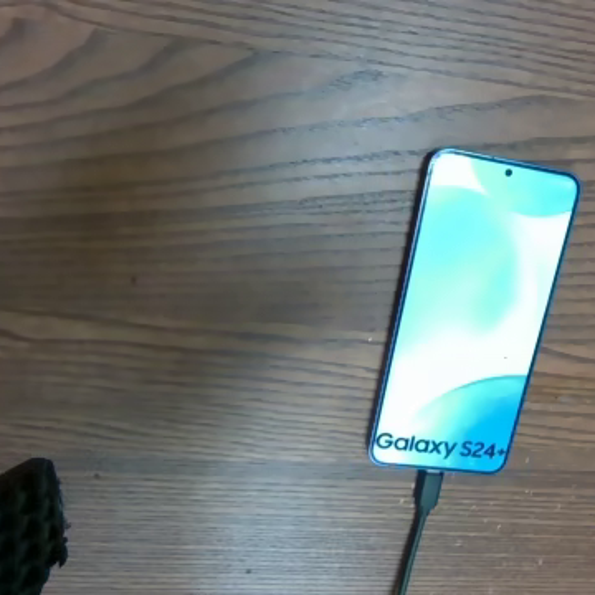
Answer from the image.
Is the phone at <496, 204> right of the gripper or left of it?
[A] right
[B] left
A
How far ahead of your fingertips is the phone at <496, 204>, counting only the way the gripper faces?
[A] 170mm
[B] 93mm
A
